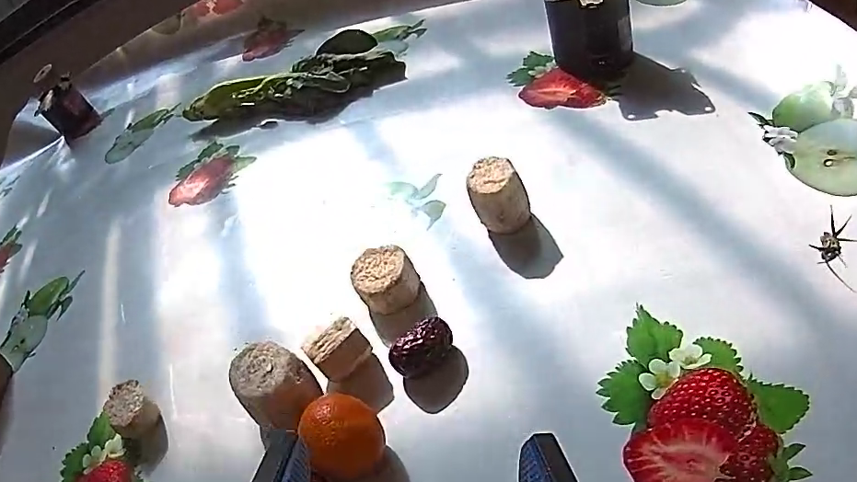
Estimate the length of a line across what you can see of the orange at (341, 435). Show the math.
Actual size ≈ 3.1 cm
Opposite edges: (325, 395), (358, 477)
Size in pixels = √((358 - 325)² + (477 - 395)²) = 88 px
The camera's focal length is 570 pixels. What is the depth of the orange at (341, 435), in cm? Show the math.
Depth = focal length · actual size / size in pixels = 570 · 3.1 / 88 = 20.1 cm
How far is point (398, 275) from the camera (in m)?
0.240
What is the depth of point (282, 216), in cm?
32.7
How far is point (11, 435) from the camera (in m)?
0.275
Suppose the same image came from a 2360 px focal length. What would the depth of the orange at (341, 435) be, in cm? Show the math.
Depth = focal length · actual size / size in pixels = 2360 · 3.1 / 88 = 83.1 cm
